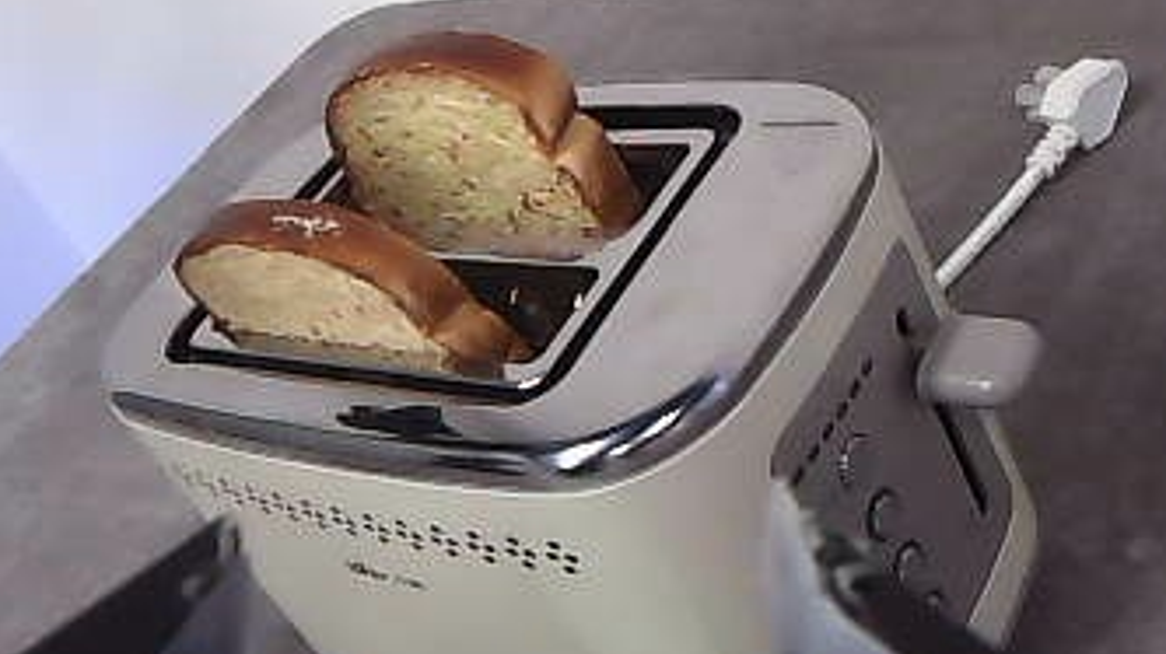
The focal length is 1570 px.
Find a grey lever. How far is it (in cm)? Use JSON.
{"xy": [975, 365], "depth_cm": 41.4}
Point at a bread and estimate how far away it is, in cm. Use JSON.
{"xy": [463, 138], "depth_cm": 47.5}
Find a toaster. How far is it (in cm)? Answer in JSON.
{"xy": [516, 554], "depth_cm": 40.5}
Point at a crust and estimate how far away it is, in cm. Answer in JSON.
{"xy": [323, 232], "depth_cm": 42.3}
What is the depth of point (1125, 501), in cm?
51.9
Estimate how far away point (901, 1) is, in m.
0.832
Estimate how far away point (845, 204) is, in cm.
40.2
